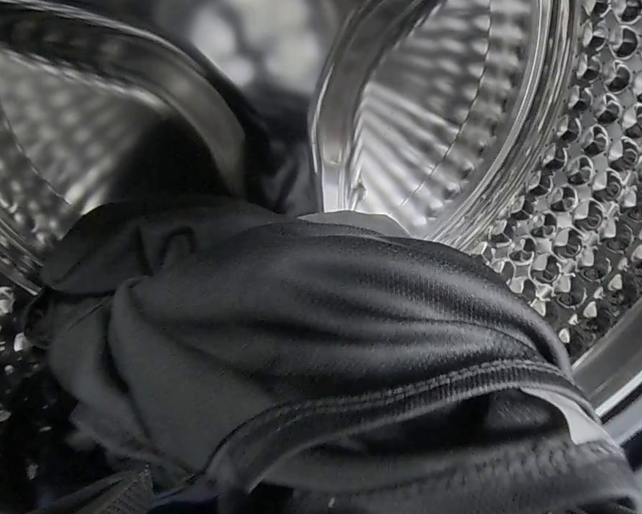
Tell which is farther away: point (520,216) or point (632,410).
Point (520,216)
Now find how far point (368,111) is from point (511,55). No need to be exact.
About 14 centimetres
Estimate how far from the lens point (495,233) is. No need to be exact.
About 31 centimetres
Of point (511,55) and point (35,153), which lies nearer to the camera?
Point (35,153)
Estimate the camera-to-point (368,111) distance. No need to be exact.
About 25 centimetres
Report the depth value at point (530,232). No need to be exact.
About 28 centimetres
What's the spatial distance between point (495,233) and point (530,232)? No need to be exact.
About 4 centimetres
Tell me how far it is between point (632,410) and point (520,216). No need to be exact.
About 20 centimetres
